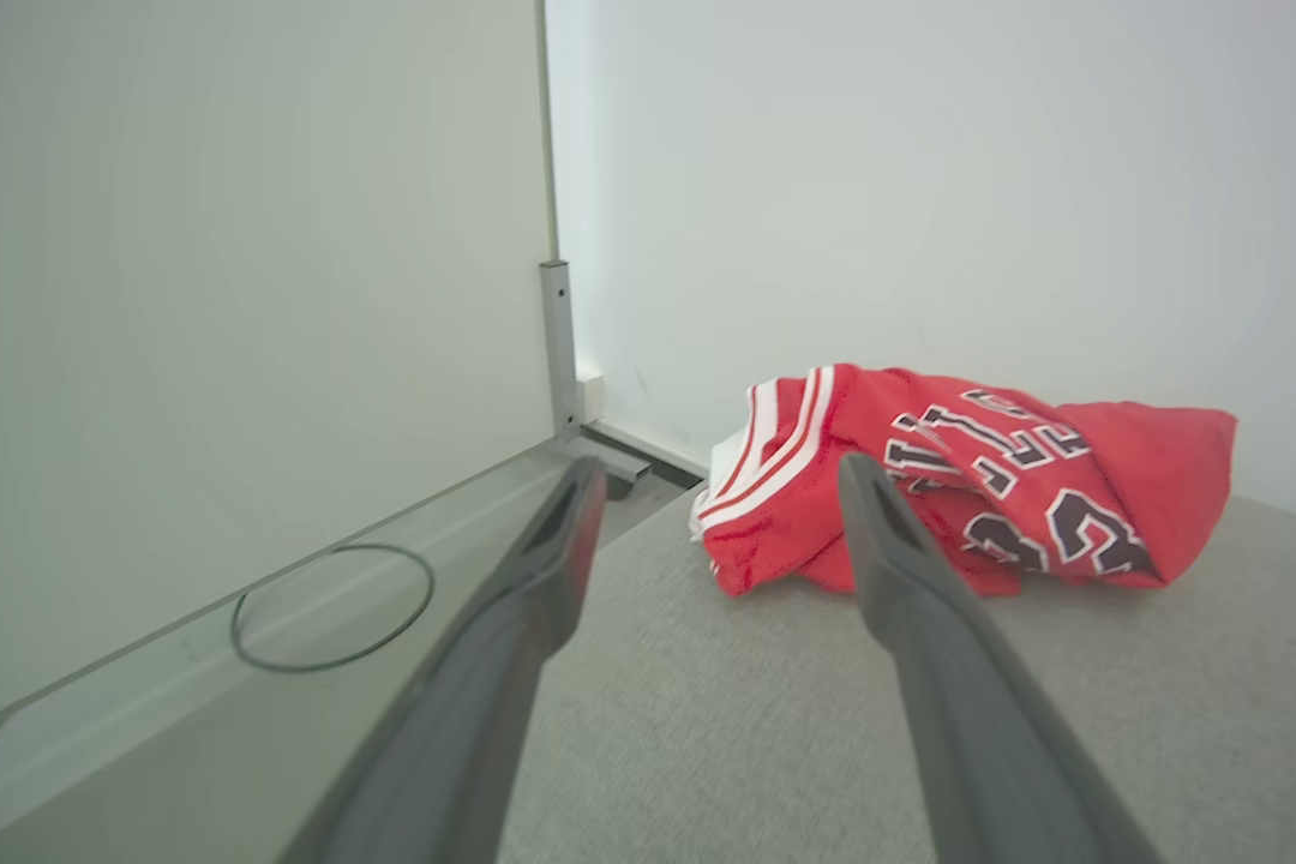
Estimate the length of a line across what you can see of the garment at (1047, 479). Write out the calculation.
True span ≈ 27.4 cm
Endpoints: (714, 479), (1229, 479)
Span in pixels = 1229 − 714 = 515 px
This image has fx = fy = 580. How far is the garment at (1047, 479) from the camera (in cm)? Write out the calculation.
Distance = focal length × true span ÷ span in pixels = 580 × 27.4 ÷ 515 = 30.9 cm
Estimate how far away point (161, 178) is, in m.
0.504
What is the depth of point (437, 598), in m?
0.842
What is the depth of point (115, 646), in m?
0.579
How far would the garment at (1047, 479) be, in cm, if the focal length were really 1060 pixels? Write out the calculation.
Distance = focal length × true span ÷ span in pixels = 1060 × 27.4 ÷ 515 = 56.4 cm
